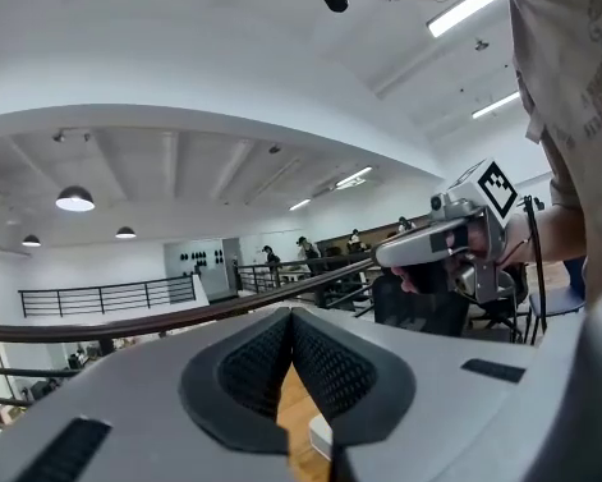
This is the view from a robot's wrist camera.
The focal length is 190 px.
How big is the depth gap between point 238,234 and point 155,177? I need it in feet.
9.0
I need the actual distance from point 155,177 to point 132,243, not the on-screen one. I need it in feet.
8.4
Quick one: point 147,138 nearer the lens than point 399,191?
Yes.
does point 132,243 exceed 10ft in distance from the camera
Yes.
Find the depth of point 376,211. I need it in feet.
19.5
